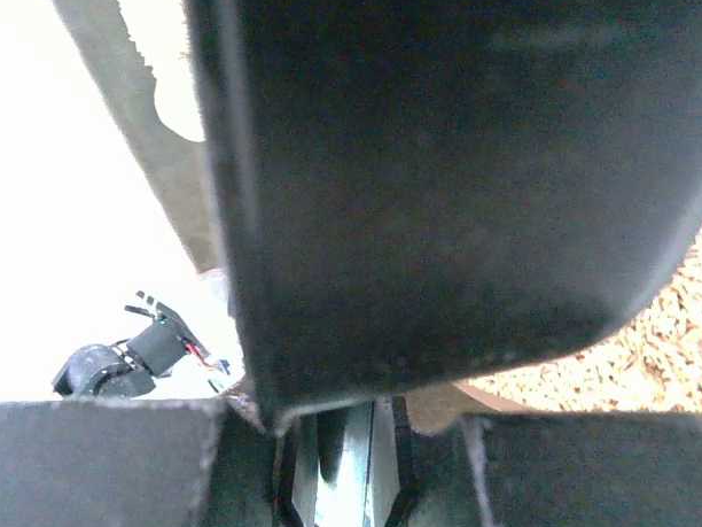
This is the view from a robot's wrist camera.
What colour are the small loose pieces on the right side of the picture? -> Light tan
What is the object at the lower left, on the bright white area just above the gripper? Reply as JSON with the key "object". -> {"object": "black mechanical device with wires, like part of a robot arm"}
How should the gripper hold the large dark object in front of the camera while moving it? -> Firmly, moving slowly and steadily
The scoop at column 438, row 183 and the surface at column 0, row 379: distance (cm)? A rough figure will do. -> Best guess: 94 cm.
